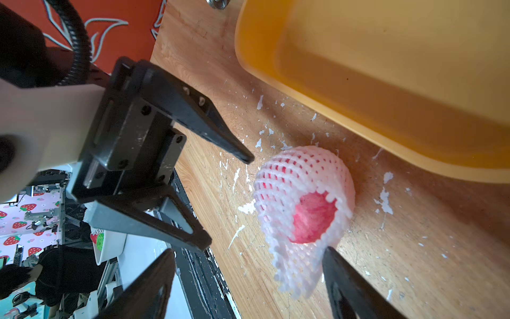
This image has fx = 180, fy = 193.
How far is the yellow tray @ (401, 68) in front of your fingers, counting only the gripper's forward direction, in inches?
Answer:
4.1 inches
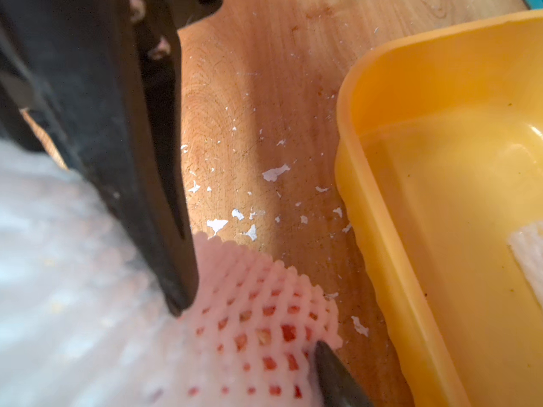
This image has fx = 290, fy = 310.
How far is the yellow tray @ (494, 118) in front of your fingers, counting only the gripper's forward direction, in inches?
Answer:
5.5 inches
